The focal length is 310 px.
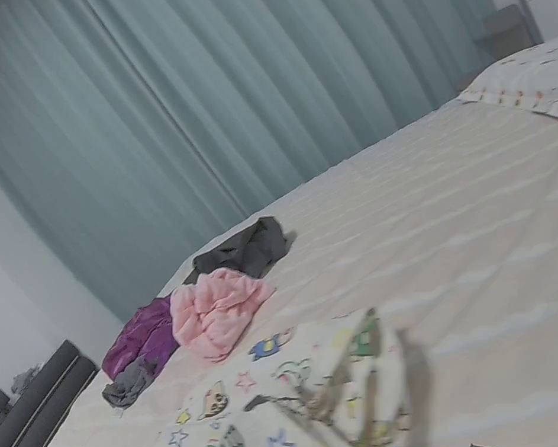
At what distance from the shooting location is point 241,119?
1.62m

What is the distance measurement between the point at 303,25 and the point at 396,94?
54.2 centimetres

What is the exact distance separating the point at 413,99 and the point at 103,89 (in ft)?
5.56

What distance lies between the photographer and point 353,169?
104.3 centimetres

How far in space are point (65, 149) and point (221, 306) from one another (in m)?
2.08

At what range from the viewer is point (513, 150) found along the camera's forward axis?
1.464ft

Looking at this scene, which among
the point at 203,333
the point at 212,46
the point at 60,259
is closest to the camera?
the point at 203,333

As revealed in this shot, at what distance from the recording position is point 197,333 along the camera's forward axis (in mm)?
480

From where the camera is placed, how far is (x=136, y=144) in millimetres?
1793

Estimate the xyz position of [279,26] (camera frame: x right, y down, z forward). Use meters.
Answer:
(-0.019, -0.944, 1.409)

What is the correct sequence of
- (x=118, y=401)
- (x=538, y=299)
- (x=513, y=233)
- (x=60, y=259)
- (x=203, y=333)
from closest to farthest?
(x=538, y=299)
(x=513, y=233)
(x=203, y=333)
(x=118, y=401)
(x=60, y=259)

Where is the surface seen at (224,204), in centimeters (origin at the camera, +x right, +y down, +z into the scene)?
(-31.6, -11.6, 182.2)

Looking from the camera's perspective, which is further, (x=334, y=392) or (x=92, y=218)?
(x=92, y=218)

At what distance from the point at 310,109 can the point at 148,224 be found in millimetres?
1249

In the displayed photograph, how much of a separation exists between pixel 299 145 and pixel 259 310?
122.2 cm

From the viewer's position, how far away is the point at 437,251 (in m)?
0.34

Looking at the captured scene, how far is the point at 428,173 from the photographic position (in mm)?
585

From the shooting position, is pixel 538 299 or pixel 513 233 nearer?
pixel 538 299

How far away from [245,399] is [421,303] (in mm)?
210

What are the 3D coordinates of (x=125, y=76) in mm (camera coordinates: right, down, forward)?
(-863, -856, 1643)

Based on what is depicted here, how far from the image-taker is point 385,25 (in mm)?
1302

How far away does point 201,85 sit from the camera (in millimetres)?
1595

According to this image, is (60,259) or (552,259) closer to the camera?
(552,259)
